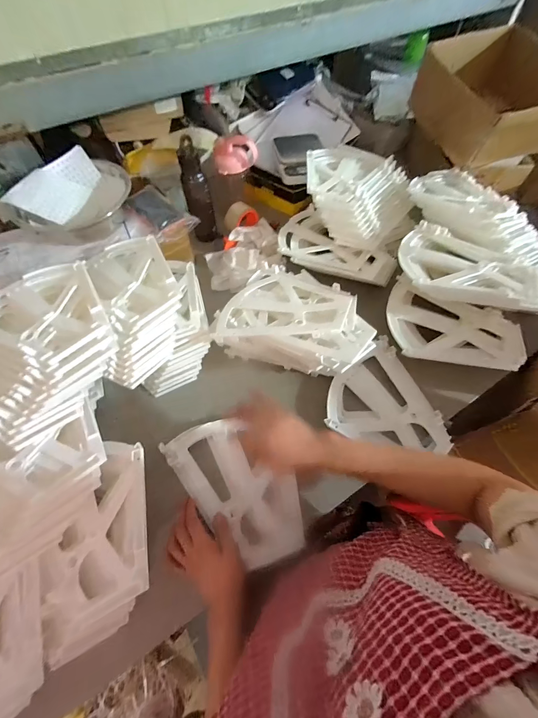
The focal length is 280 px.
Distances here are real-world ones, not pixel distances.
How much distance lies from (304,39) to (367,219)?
1.922 ft

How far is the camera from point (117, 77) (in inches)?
28.62

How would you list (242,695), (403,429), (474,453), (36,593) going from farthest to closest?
(474,453) → (403,429) → (36,593) → (242,695)

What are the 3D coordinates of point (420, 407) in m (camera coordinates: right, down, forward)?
(0.305, 0.098, 0.572)

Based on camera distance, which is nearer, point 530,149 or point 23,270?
point 23,270

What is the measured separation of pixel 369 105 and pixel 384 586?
1.327m

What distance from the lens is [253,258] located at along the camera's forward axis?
28.33 inches

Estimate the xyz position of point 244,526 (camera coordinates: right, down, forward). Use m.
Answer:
(-0.042, 0.287, 0.486)

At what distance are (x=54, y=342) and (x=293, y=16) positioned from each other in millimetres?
1012

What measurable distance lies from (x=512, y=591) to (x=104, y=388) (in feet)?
2.073

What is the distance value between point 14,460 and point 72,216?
0.531m

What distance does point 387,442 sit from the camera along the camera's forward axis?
0.543m

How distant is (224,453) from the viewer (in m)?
0.543

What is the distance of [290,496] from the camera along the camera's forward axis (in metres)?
0.491

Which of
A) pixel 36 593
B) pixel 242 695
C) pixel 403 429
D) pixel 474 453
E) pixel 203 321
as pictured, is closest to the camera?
pixel 242 695

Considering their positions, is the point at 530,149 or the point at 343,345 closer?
the point at 343,345

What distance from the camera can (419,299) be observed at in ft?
2.205

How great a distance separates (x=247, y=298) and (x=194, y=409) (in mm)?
274

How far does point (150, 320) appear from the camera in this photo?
1.616ft

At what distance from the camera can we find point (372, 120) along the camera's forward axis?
3.223 ft

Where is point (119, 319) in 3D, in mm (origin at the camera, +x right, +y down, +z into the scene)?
(-262, -69, 495)

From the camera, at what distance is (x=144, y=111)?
33.82 inches

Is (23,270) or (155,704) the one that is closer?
(23,270)
